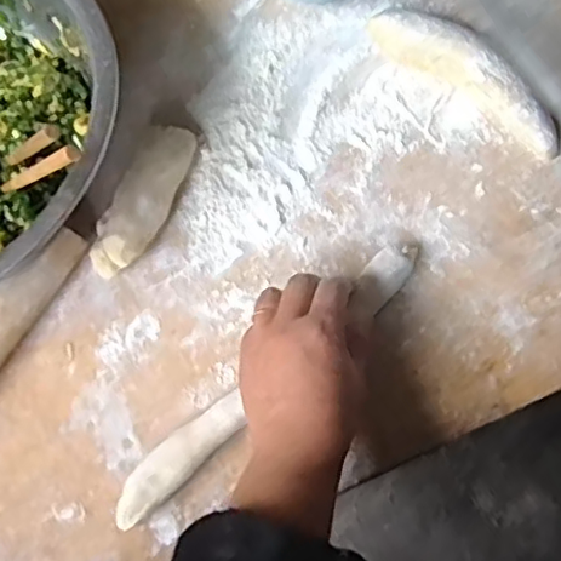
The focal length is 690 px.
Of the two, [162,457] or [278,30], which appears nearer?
[162,457]

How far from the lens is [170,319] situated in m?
0.54

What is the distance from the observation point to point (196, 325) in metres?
0.53

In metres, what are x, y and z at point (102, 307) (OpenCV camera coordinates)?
(-0.132, 0.018, 0.546)

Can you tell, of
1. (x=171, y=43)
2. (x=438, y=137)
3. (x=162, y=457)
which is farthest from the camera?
(x=171, y=43)

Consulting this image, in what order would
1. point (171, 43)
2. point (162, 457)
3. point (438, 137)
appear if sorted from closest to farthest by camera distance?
point (162, 457)
point (438, 137)
point (171, 43)

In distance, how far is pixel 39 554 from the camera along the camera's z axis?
50.6 centimetres

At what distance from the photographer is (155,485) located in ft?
1.59

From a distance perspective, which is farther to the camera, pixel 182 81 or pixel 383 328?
pixel 182 81

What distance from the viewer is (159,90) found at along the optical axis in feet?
1.94

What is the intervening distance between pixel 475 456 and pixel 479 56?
0.44m

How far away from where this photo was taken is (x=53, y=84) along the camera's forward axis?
558mm

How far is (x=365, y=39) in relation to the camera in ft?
1.89

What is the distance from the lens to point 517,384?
488 mm

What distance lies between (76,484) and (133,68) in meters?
0.33

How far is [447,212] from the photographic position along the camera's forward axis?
1.730 feet

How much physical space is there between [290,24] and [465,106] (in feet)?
0.56

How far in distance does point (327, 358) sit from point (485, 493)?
42.0 cm

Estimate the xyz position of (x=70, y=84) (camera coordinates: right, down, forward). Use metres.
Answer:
(-0.167, -0.159, 0.565)

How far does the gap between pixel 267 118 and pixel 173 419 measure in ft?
0.80

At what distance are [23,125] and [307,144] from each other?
0.704ft

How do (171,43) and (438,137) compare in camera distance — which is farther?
(171,43)

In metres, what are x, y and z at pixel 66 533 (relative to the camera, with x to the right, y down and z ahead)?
(-0.140, 0.166, 0.508)
